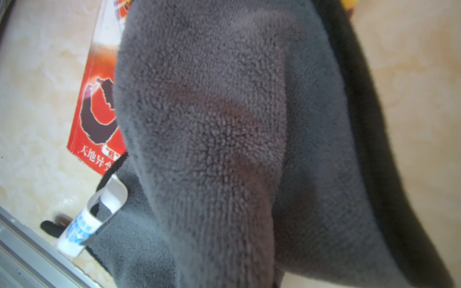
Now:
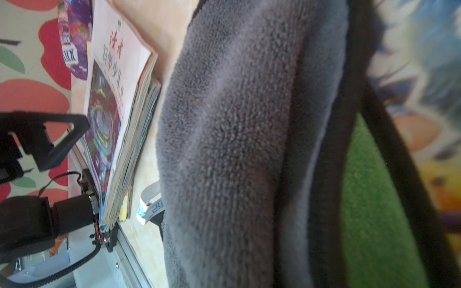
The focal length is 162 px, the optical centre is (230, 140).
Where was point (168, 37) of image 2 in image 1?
out of view
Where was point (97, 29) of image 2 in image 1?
out of view
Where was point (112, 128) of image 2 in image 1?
out of view
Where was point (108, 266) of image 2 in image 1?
out of view
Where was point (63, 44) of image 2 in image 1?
out of view
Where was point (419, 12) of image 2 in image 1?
out of view
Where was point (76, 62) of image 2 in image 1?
out of view
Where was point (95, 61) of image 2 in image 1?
out of view
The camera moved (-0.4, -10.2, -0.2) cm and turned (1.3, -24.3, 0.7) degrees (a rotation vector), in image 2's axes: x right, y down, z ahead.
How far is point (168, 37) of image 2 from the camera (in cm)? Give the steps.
Same point in image 1: out of view, so can't triangulate
Estimated depth ≈ 16.5 cm
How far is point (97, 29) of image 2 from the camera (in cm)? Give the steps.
Same point in image 1: out of view, so can't triangulate
Estimated depth ≈ 23.4 cm
